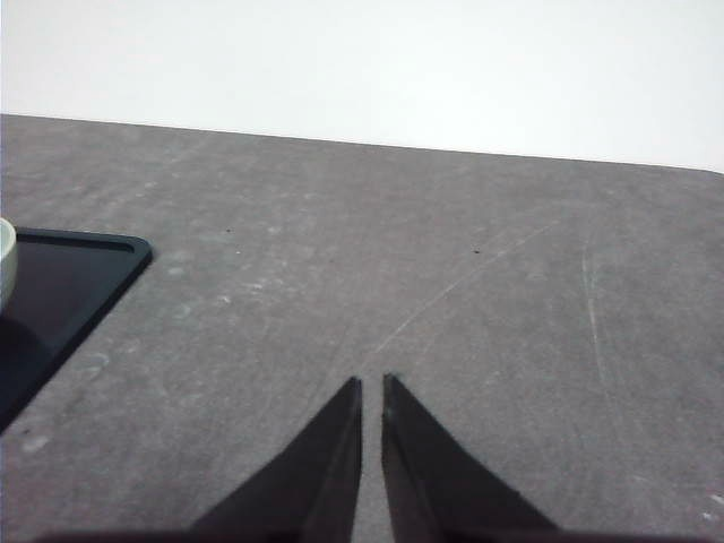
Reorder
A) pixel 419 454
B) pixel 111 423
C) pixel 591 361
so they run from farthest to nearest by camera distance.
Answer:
pixel 591 361 → pixel 111 423 → pixel 419 454

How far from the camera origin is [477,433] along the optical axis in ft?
0.923

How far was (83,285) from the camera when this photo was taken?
0.371 metres

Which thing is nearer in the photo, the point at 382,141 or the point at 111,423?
the point at 111,423

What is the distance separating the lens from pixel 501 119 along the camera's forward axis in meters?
0.681

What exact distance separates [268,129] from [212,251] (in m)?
0.330

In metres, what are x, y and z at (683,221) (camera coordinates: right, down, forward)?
(0.334, -0.052, 0.552)

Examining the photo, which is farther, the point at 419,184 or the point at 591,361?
the point at 419,184

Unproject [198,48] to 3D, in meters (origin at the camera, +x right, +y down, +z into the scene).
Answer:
(-0.223, -0.285, 0.661)

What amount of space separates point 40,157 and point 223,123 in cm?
22.5

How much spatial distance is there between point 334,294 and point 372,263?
59 mm

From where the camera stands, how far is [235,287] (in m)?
0.389

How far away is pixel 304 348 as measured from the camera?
0.334m

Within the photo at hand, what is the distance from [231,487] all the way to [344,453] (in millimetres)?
183

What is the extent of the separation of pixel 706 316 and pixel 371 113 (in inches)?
18.15

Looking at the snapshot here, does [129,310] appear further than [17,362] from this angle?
Yes

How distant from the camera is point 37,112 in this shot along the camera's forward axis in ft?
2.368

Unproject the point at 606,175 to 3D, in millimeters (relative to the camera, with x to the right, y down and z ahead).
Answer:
(303, -121, 662)

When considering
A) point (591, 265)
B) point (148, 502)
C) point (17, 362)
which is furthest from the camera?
point (591, 265)

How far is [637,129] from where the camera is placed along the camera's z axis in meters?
0.676

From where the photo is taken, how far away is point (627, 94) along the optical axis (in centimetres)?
65.3

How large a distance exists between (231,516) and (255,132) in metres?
0.699

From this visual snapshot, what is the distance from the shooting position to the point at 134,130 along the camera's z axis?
0.702 meters
